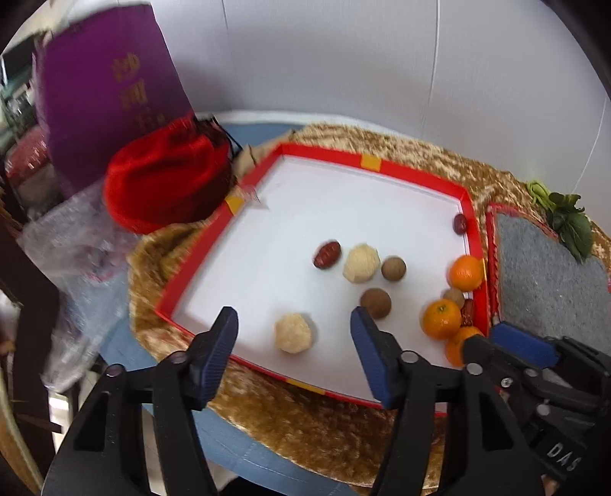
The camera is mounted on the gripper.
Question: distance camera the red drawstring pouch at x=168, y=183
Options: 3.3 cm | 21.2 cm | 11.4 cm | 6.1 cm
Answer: 21.2 cm

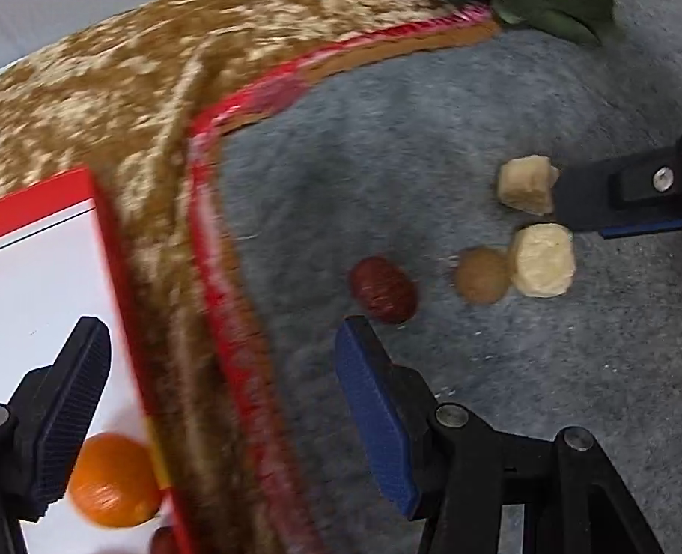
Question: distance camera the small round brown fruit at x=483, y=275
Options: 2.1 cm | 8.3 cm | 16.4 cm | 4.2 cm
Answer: 16.4 cm

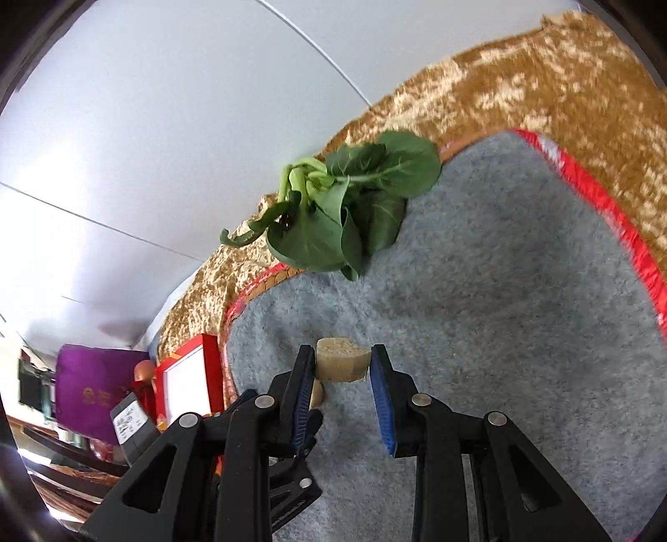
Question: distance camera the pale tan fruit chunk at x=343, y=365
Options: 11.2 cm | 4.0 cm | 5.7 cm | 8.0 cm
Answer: 11.2 cm

